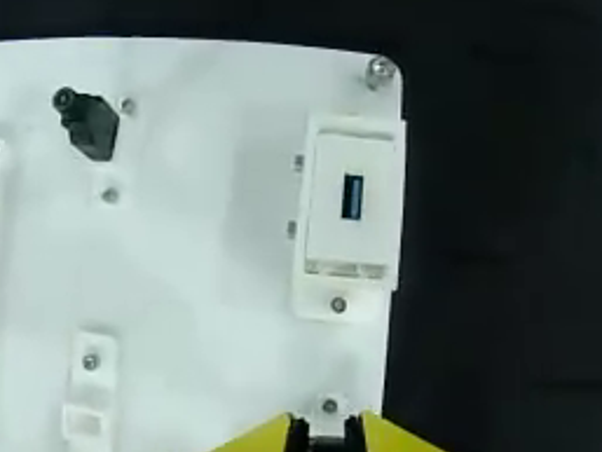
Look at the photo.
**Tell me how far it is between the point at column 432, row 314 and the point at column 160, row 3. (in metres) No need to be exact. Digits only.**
0.15

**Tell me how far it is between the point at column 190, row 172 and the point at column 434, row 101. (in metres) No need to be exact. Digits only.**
0.09

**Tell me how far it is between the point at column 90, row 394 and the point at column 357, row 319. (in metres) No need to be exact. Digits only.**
0.09

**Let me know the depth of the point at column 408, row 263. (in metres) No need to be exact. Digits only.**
0.16

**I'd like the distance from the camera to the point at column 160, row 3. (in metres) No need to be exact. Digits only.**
0.17

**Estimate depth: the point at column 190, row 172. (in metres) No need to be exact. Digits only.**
0.15

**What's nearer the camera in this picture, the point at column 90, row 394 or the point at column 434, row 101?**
point at column 90, row 394

